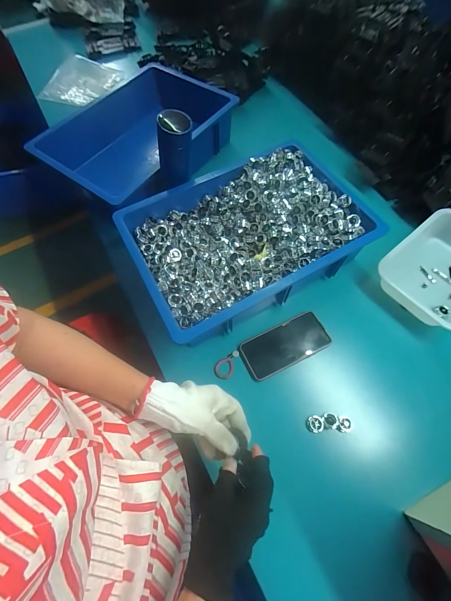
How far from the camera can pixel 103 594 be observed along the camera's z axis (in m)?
0.233

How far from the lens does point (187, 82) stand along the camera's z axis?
841 mm

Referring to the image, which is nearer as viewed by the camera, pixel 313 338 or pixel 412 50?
pixel 313 338

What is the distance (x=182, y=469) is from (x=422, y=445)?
1.357ft

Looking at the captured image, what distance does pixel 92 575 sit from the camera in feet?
0.761

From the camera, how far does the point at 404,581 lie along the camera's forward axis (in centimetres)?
40.0

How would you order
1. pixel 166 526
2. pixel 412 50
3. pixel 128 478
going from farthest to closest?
pixel 412 50, pixel 166 526, pixel 128 478

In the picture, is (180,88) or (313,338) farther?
(180,88)

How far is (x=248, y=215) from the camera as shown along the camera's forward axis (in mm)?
603

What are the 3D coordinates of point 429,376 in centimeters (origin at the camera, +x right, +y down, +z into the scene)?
(40.2, 15.0, 54.3)

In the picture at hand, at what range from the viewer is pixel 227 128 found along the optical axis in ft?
2.636

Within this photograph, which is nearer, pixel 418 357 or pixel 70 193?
pixel 418 357

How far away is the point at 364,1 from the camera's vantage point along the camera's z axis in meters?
0.943

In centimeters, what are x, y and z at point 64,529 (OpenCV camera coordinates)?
(-10.5, 15.0, 17.9)

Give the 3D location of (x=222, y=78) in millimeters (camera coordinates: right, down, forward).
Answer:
(-10, -740, 917)

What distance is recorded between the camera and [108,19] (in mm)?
1345

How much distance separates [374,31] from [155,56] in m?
0.799

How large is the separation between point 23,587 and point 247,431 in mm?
267

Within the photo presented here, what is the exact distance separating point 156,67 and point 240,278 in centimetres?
83.2

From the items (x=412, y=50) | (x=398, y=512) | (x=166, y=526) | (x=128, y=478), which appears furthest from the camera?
(x=412, y=50)

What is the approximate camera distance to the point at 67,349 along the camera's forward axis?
0.337 metres

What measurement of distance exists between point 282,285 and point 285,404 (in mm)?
228

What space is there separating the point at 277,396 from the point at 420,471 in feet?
0.834
